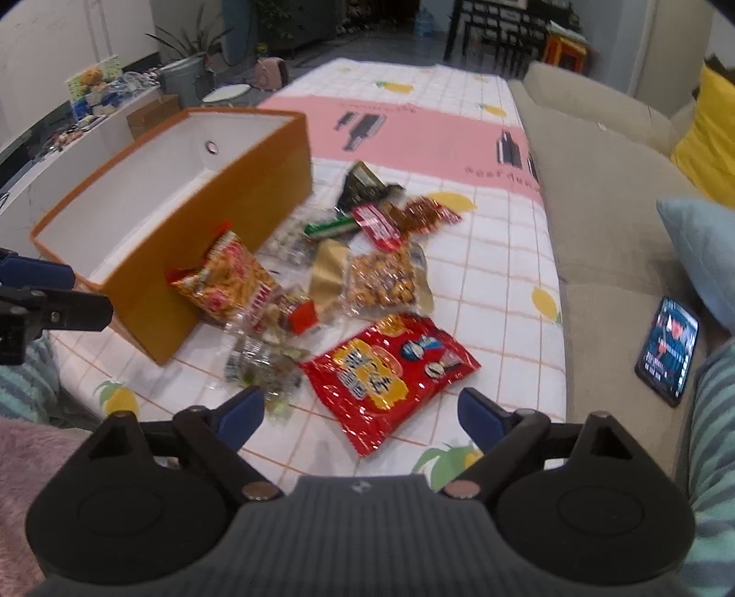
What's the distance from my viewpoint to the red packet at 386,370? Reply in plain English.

Roughly 26 centimetres.

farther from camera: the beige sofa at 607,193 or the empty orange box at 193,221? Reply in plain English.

I think the beige sofa.

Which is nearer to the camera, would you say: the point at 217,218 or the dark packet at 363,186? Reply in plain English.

I'd say the point at 217,218.

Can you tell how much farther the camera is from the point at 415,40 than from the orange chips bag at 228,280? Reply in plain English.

My estimate is 286 centimetres.

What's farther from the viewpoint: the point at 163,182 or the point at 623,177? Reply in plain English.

I think the point at 623,177.

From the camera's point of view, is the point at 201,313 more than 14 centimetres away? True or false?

true

